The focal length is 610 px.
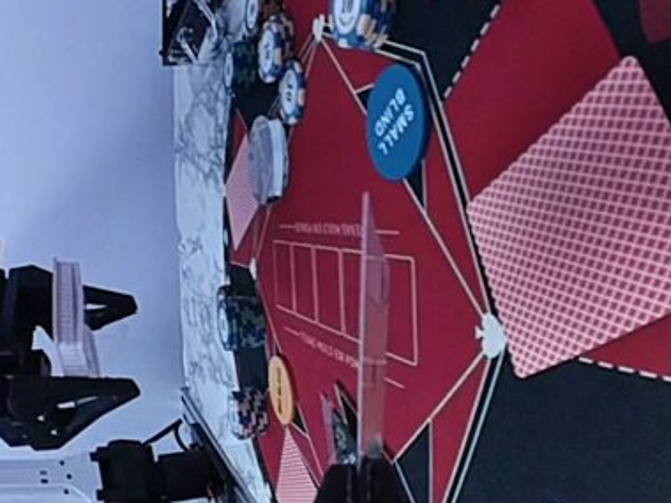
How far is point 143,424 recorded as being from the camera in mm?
912

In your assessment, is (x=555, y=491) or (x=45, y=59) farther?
(x=45, y=59)

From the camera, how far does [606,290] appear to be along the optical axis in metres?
0.154

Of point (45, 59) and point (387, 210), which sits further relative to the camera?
point (45, 59)

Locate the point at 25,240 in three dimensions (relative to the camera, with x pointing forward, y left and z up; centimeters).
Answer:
(79.9, 44.3, 0.6)

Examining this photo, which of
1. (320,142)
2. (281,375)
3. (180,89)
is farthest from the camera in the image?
(180,89)

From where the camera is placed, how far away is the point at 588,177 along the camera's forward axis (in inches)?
6.18

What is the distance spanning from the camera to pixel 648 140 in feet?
0.448

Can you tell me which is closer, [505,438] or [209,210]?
[505,438]

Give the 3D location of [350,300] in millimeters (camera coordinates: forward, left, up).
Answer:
(310, -8, -25)

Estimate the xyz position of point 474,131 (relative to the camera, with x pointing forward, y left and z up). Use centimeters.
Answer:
(20.4, -4.8, 4.1)

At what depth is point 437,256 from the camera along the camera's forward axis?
9.15 inches

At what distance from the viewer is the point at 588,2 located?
0.486 feet

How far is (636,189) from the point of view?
0.142 meters

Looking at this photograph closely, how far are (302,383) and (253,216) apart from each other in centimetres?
13.9

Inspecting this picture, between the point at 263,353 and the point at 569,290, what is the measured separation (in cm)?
32.4

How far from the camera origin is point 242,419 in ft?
1.497

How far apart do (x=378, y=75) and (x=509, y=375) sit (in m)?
0.144

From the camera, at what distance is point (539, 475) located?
18.4cm

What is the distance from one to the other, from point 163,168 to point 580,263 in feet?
2.540

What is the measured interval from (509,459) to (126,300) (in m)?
0.286

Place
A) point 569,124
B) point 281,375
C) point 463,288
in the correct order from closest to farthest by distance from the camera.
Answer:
1. point 569,124
2. point 463,288
3. point 281,375

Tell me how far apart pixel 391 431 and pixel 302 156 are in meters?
0.169
